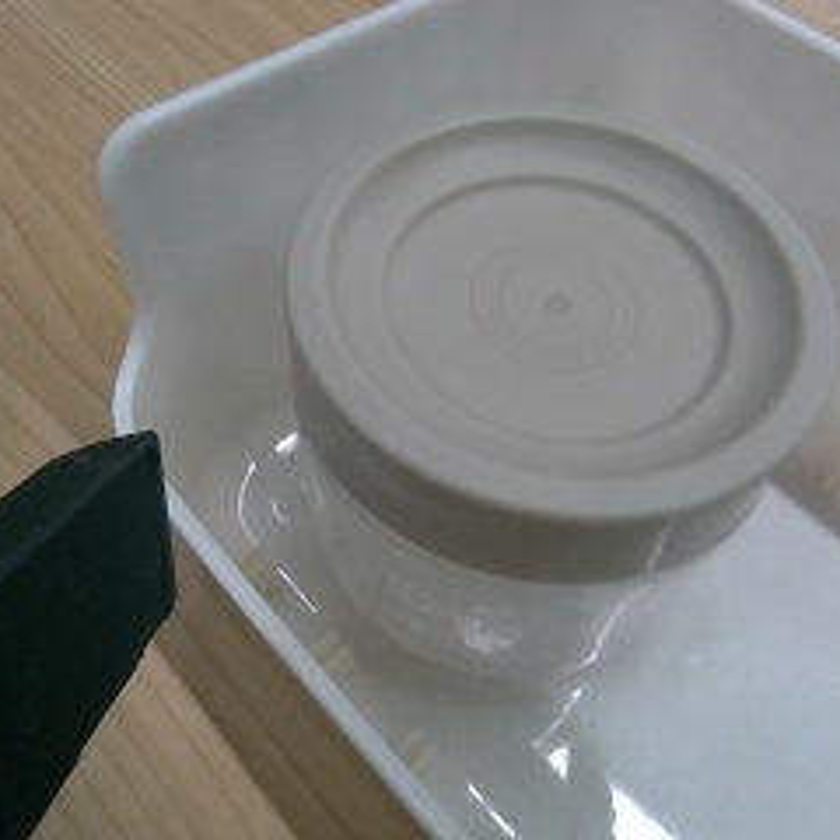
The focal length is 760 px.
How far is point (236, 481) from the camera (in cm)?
18.4
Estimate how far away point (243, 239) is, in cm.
14.8
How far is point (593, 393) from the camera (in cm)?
10.5
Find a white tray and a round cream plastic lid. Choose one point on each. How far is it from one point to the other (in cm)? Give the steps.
White tray: at (764, 726), depth ≈ 16.2 cm
Round cream plastic lid: at (561, 302), depth ≈ 11.4 cm
Offset in the image plane ≈ 9.7 cm
Depth offset = 16.2 - 11.4 = 4.8 cm
Total distance = √(offset in the image plane² + depth offset²) = √(9.7² + 4.8²) = 10.8 cm
